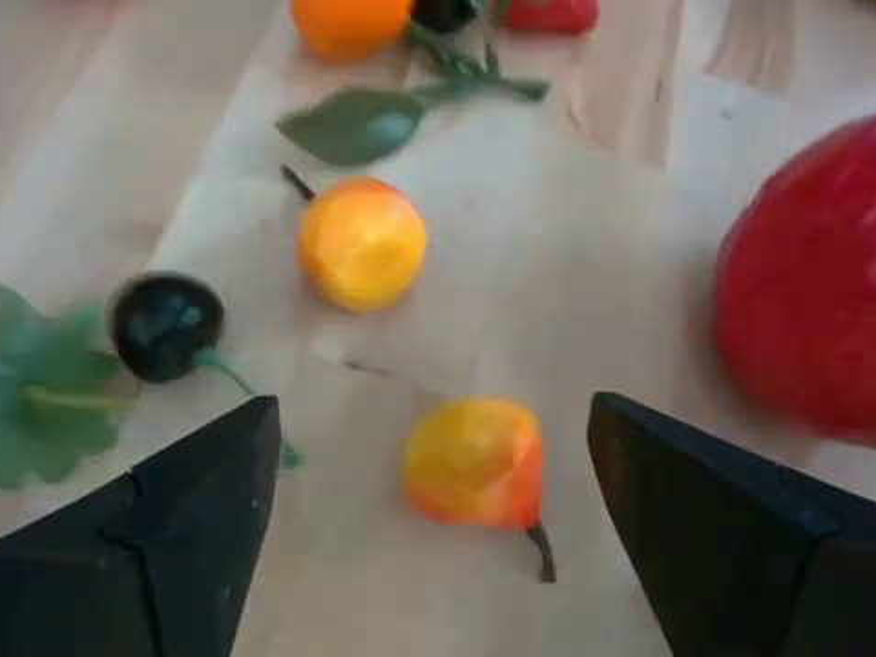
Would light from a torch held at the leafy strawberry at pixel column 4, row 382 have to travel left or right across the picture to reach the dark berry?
right

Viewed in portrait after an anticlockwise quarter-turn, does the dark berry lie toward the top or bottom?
bottom

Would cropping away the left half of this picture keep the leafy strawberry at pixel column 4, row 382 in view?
no

